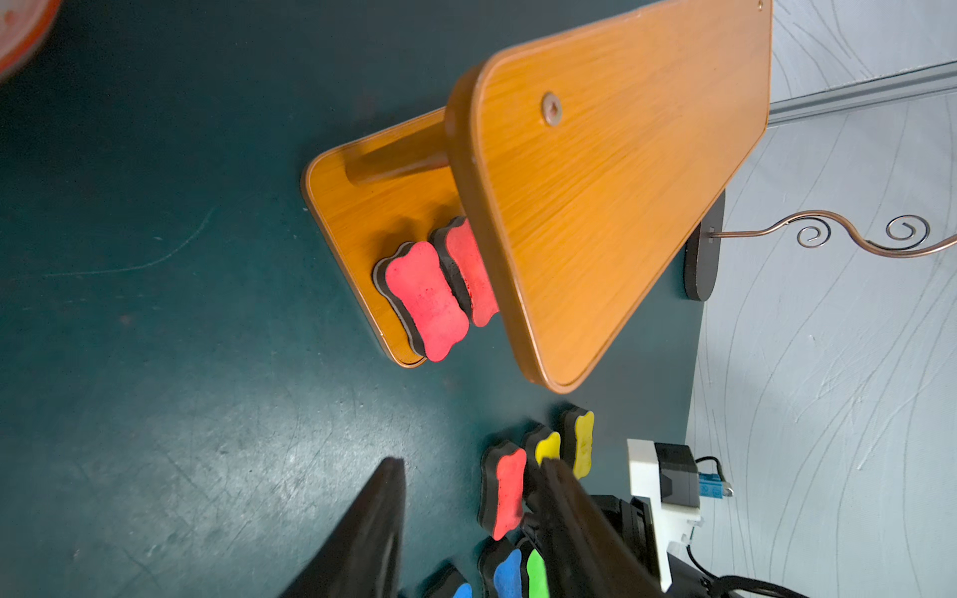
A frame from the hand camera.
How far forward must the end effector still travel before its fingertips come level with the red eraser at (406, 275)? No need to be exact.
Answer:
I'd say 12cm.
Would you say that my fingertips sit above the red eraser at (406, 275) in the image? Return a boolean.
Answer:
False.
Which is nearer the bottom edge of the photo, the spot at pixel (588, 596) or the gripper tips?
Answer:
The spot at pixel (588, 596) is closer to the bottom edge than the gripper tips.
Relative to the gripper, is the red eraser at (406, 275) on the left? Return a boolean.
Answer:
true
